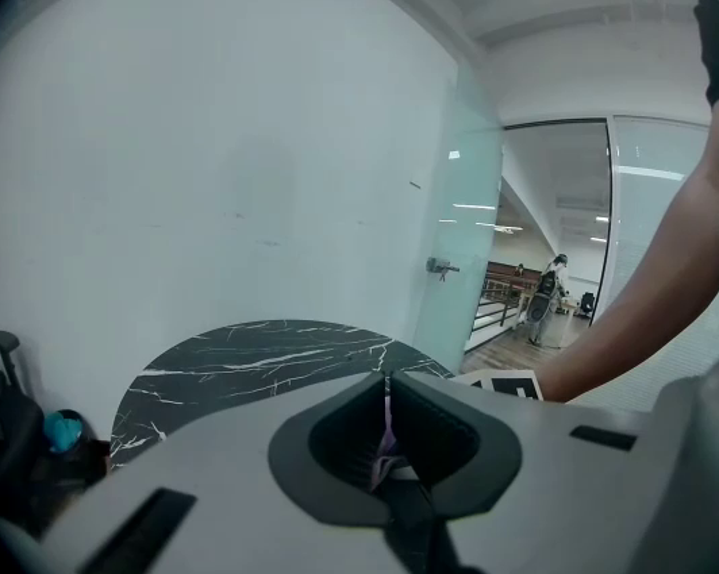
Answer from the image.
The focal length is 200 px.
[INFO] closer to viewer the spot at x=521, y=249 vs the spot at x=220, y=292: spot at x=220, y=292
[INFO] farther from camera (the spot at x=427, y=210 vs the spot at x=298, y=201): spot at x=427, y=210
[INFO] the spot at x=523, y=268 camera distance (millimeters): 3262
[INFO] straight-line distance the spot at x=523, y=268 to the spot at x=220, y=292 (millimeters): 4546
